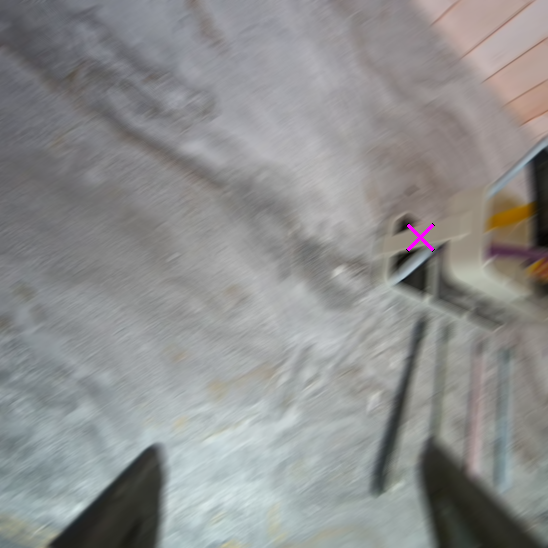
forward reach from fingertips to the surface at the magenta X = 21.4 cm.
